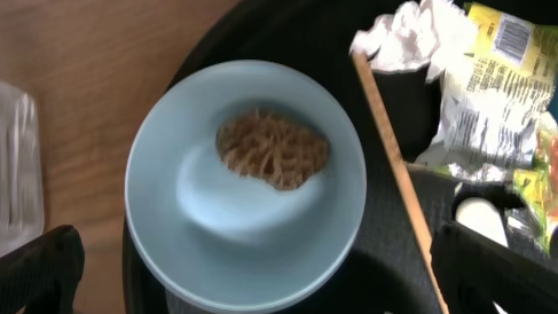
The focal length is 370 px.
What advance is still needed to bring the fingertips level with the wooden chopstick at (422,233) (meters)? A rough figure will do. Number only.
0.08
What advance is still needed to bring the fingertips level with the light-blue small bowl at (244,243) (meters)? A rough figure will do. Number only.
0.09
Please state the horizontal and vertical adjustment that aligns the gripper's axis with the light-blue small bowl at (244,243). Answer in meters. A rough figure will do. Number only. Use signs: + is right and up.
-0.01, -0.09
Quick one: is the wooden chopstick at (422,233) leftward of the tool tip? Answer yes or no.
No
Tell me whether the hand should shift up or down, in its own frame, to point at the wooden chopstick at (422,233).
down
